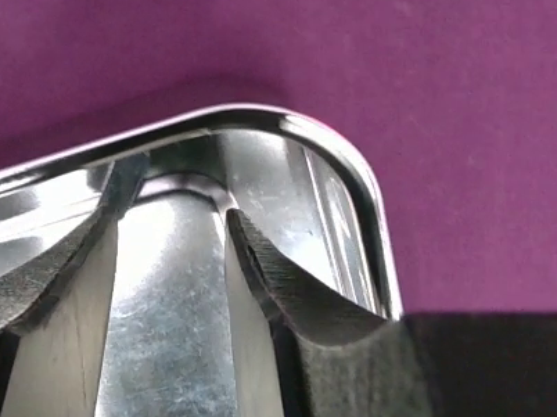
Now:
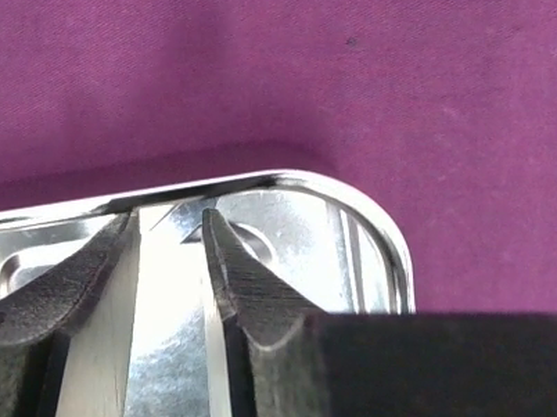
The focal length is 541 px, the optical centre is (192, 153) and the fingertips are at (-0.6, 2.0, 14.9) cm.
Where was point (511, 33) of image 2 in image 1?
out of view
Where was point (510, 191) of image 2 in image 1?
[472, 91]
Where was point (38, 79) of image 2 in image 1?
out of view
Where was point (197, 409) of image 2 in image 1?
[177, 370]
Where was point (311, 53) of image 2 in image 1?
out of view
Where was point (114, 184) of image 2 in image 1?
[45, 143]
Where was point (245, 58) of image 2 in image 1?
out of view
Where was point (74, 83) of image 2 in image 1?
out of view
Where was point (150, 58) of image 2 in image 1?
out of view
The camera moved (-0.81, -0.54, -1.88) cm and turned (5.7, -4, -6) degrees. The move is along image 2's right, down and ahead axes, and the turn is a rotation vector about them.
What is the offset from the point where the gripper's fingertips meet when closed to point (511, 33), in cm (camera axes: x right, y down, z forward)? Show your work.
Same point in image 1: out of view, so can't triangulate
Depth ~ 14.2 cm
Right of the camera = (x - centre x) * depth / focal length = (511 - 192) * 14.2 / 541 = 8.4 cm
Down from the camera = (y - centre y) * depth / focal length = (33 - 153) * 14.2 / 541 = -3.1 cm
From the fingertips = (right, down, depth) - fingertips = (8.4, -3.1, 14.2) - (-0.6, 2.0, 14.9) = (9.0, -5.1, -0.7) cm
Between the fingers? no
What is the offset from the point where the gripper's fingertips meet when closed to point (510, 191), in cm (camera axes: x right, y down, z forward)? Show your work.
Same point in image 1: (472, 91)
Lens distortion: small
Without the rotation = (472, 91) rotated by (-5.7, 4, 6) degrees = (523, 176)
Parallax in y = 176 - 191 = -15 px
Pixels from centre = 176 - 153 = 23 px
Depth = (focal length * move down - pixels from centre * move ahead) / parallax = (541 * (-0.54) - 23 * (-1.88)) / (-15) = (-292.14 - (-43.24)) / (-15) = -248.9 / (-15) = 16.6 cm
Right of the camera = (x - centre x) * depth / focal length = (510 - 192) * 16.6 / 541 = 9.8 cm
Down from the camera = (y - centre y) * depth / focal length = (191 - 153) * 16.6 / 541 = 1.2 cm
From the fingertips = (right, down, depth) - fingertips = (9.8, 1.2, 16.6) - (-0.6, 2.0, 14.9) = (10.4, -0.8, 1.7) cm
Between the fingers? no
